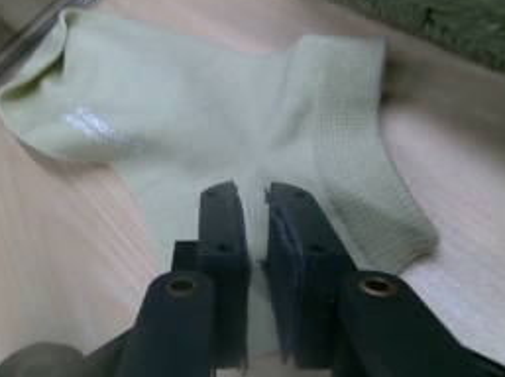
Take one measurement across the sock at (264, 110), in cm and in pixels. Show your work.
Real span ≈ 8.0 cm
Edges: (152, 232), (332, 37)
Span in the image = √((332 − 152)² + (232 − 37)²) = 265 px
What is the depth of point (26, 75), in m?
0.196
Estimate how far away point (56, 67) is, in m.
0.195
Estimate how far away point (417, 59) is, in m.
0.131
